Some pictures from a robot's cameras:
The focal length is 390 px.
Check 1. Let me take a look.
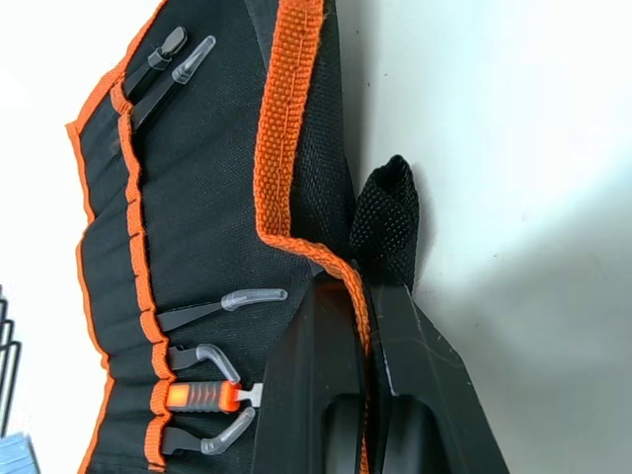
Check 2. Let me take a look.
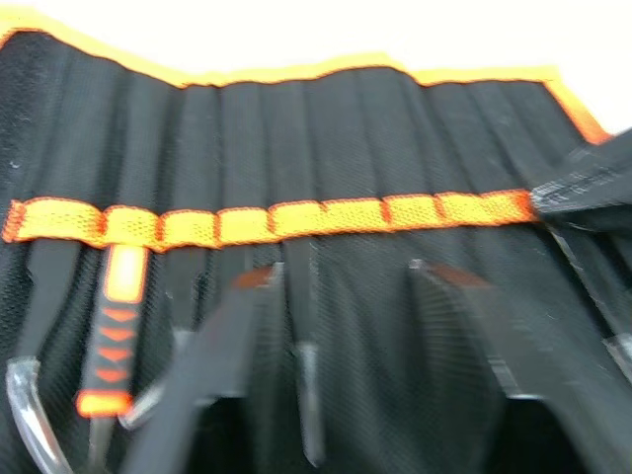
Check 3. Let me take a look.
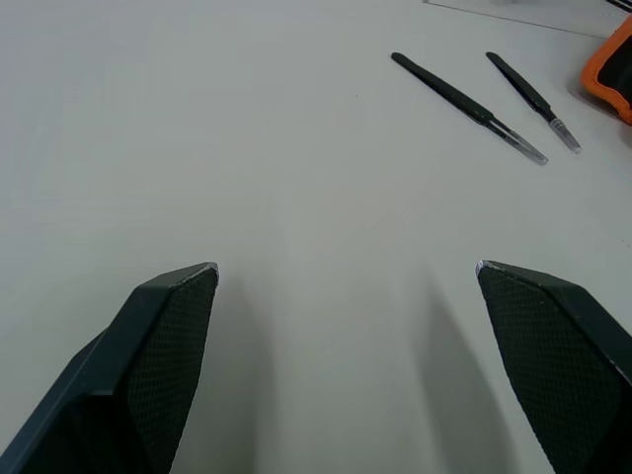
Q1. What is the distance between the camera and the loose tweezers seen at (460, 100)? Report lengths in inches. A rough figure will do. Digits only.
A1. 8

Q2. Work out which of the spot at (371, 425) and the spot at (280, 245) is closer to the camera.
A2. spot at (371, 425)

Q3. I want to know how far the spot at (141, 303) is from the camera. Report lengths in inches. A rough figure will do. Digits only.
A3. 3

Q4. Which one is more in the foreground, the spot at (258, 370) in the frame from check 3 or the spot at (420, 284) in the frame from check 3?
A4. spot at (258, 370) in the frame from check 3

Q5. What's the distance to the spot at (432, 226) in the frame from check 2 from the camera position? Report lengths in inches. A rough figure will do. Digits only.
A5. 4

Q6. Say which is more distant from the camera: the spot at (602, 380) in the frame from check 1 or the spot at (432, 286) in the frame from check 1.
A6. spot at (432, 286) in the frame from check 1

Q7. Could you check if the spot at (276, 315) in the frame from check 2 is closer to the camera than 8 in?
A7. Yes.

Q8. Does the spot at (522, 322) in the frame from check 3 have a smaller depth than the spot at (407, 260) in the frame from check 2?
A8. Yes.

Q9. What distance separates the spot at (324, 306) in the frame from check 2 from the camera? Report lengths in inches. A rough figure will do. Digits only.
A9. 4

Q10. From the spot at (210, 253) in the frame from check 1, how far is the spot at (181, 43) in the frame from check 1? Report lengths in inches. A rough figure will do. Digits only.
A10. 3

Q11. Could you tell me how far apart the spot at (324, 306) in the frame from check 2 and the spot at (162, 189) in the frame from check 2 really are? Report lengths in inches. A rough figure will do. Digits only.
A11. 2

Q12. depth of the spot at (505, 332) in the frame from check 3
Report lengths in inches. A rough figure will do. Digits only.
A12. 3

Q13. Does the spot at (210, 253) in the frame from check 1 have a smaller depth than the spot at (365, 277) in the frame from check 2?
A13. No.

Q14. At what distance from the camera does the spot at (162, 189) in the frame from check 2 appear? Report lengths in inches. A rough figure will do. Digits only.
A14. 4

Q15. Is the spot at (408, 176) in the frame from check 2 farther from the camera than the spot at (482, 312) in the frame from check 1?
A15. Yes.

